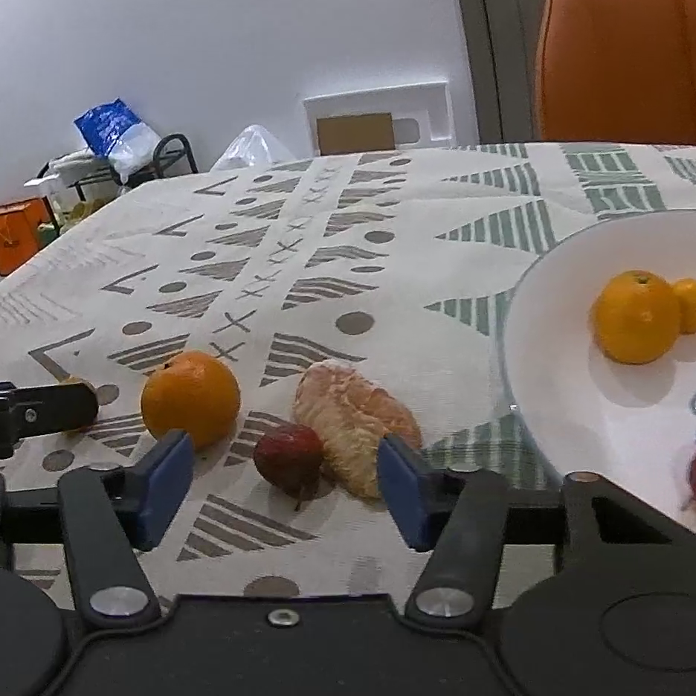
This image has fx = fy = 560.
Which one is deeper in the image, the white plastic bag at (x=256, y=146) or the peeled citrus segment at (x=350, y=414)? white plastic bag
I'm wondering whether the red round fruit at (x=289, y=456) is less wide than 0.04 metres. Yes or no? yes
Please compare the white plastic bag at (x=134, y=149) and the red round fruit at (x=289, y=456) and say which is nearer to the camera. red round fruit
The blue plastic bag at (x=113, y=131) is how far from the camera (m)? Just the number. 1.83
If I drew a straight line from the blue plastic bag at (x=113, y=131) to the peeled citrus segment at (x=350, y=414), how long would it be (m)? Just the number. 1.86
